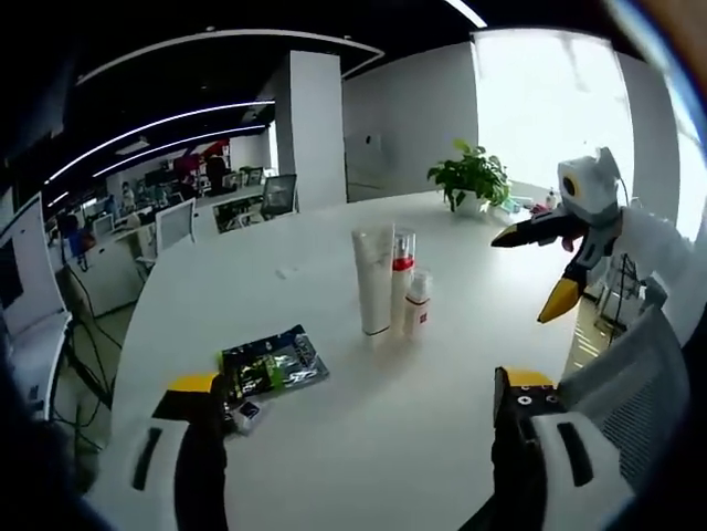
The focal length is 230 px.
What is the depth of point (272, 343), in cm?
34.6
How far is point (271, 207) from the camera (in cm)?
218.7
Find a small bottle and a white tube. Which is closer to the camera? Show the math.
Small bottle: at (421, 287), depth ≈ 30.1 cm
White tube: at (371, 242), depth ≈ 27.0 cm
Compare the depths: 27.0 < 30.1
Closer: white tube
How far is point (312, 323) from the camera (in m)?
0.40
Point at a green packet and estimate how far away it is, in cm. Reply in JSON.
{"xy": [276, 364], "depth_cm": 30.7}
